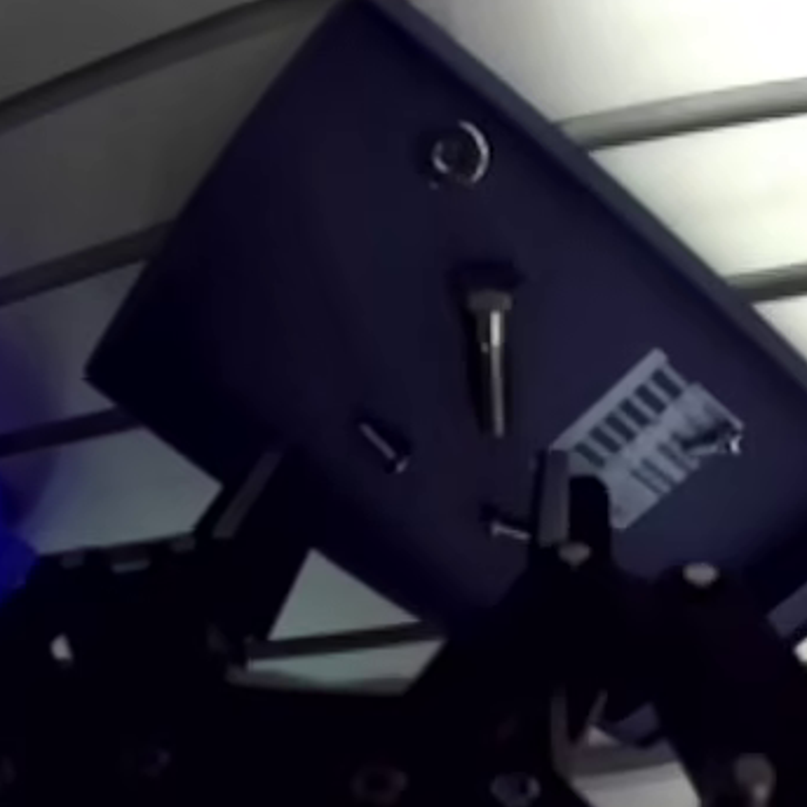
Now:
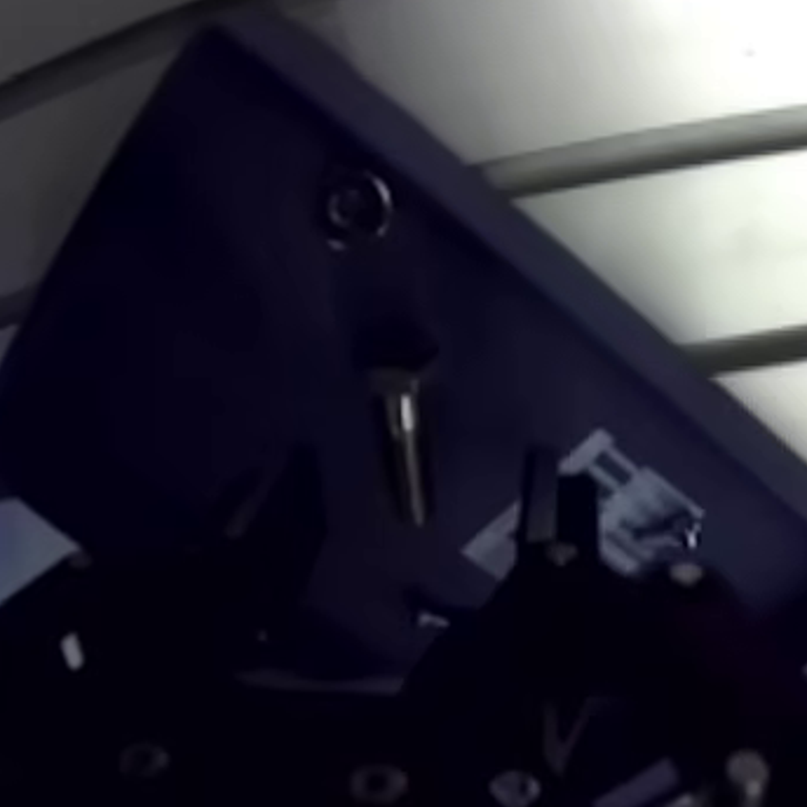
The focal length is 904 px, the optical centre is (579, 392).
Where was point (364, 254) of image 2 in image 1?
[461, 195]
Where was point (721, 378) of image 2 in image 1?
[758, 306]
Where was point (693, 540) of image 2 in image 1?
[736, 448]
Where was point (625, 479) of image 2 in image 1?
[676, 394]
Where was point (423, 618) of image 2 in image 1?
[495, 528]
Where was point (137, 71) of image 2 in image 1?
[261, 37]
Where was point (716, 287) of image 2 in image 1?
[755, 226]
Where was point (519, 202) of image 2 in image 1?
[593, 154]
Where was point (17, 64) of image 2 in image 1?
[147, 28]
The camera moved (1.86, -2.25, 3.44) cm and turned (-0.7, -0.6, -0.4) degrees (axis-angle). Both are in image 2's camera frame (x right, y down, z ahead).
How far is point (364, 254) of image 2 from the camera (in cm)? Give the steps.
In image 1: (461, 195)
Lens distortion: small
Corrected for the turn = (461, 195) rotated by (0.7, 0.6, 0.4) degrees = (472, 183)
Parallax in x = 472 − 364 = 108 px
Pixels from centre = 472 − 579 = -107 px
Depth = (focal length × move right − pixels from centre × move ahead) / parallax = (904 × 1.86 − (-107) × 3.44) / 108 = (1681.44 − (-368.08)) / 108 = 2049.52 / 108 = 19.0 cm
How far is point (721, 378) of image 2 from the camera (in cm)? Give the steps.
In image 1: (758, 306)
Lens distortion: small
Corrected for the turn = (758, 306) rotated by (0.7, 0.6, 0.4) degrees = (769, 296)
Parallax in y = 296 − 378 = -82 px
Pixels from centre = 296 − 392 = -96 px
Depth = (focal length × move down − pixels from centre × move ahead) / parallax = (904 × (-2.25) − (-96) × 3.44) / (-82) = (-2034 − (-330.24)) / (-82) = -1703.76 / (-82) = 20.8 cm
